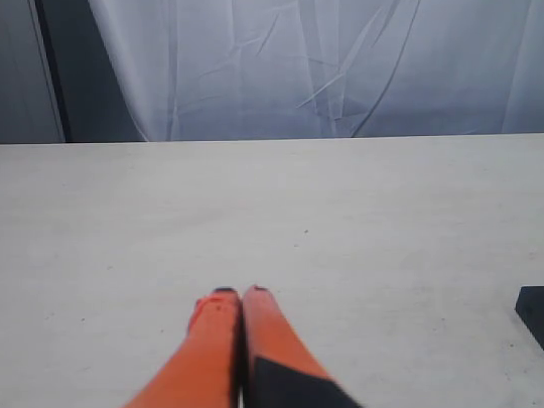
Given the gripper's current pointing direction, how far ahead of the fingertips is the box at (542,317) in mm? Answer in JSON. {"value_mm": 206}
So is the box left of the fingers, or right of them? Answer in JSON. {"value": "right"}
